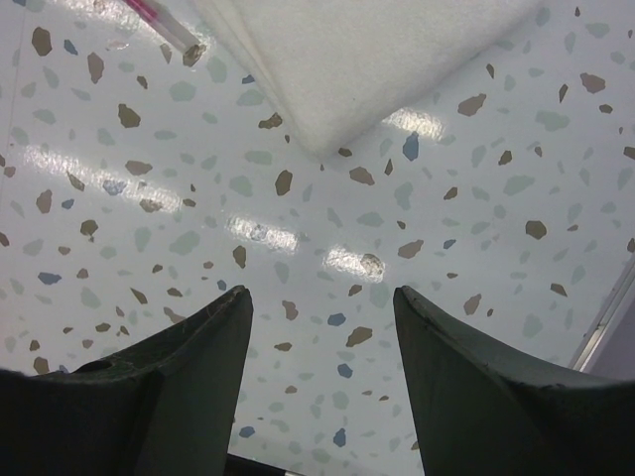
[INFO] camera-nearest of point x=112, y=257 and point x=435, y=389: point x=435, y=389
[INFO] camera-nearest of point x=309, y=208 and point x=296, y=406: point x=309, y=208
[INFO] viewer distance to point x=62, y=323: 34.3 cm
[INFO] spatial distance point x=296, y=406 to point x=343, y=340: 8.1 cm
[INFO] depth to point x=343, y=340: 34.5 cm
